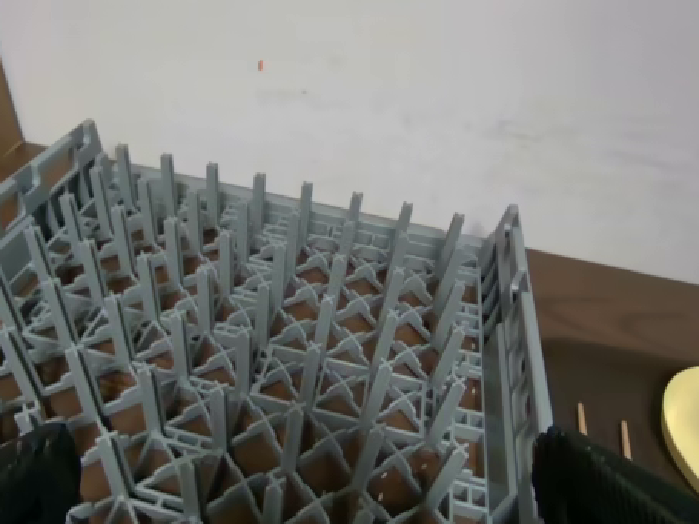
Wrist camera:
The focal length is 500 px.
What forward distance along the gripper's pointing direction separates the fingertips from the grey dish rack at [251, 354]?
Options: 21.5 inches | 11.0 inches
11.0 inches
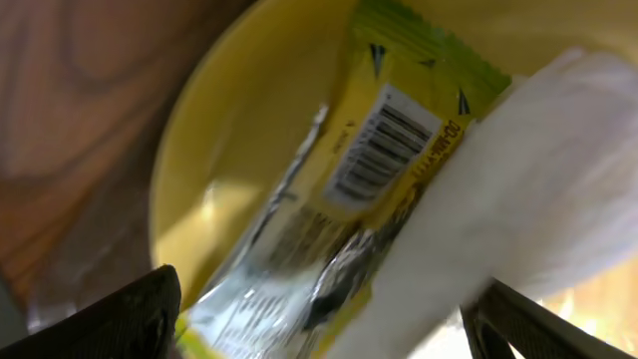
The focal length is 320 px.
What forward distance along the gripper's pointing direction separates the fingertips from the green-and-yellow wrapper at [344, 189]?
0.3 inches
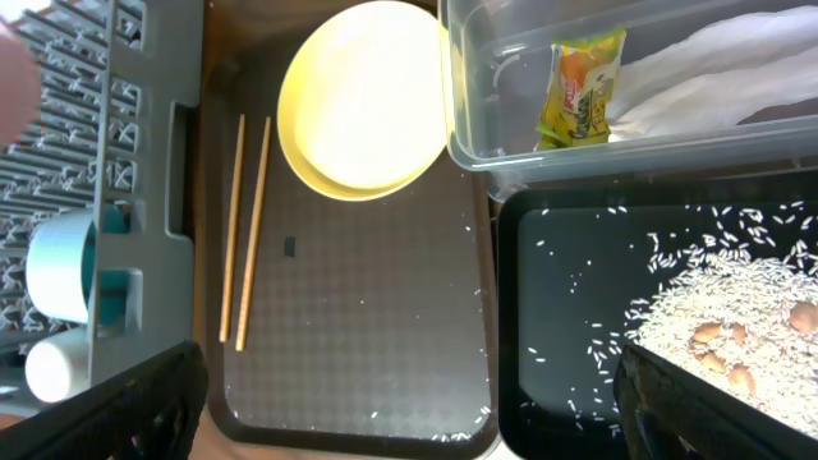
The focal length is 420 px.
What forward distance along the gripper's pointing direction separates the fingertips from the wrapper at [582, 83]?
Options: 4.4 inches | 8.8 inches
8.8 inches
